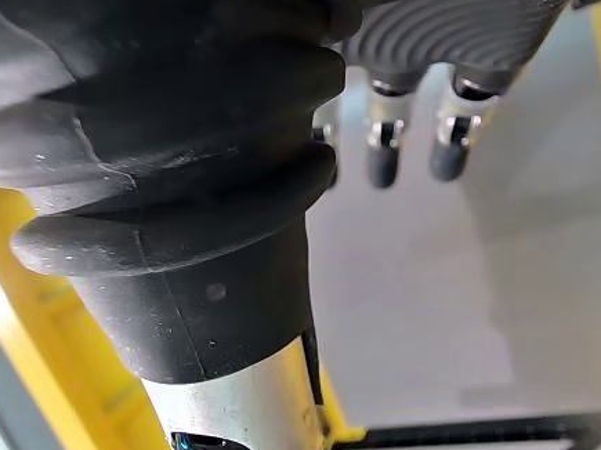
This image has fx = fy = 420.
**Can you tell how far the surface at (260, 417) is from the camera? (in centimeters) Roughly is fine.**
I'd say 8 centimeters.

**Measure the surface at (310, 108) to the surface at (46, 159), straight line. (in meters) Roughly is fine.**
Straight line: 0.04 meters.

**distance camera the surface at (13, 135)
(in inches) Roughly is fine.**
Somewhere near 2 inches.

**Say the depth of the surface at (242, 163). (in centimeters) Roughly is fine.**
Approximately 6 centimeters.

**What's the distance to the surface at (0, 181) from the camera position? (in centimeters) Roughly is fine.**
Maybe 7 centimeters.

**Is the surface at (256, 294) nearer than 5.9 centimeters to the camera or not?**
no

